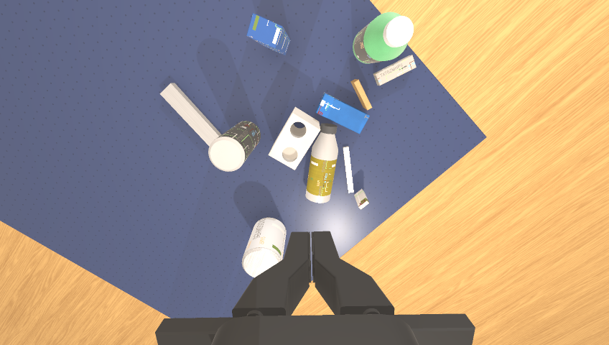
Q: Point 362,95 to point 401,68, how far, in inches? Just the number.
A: 3.2
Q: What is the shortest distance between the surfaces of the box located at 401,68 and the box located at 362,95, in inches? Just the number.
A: 1.2
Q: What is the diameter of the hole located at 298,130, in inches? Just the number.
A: 1.0
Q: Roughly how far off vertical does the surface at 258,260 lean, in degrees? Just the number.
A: 90
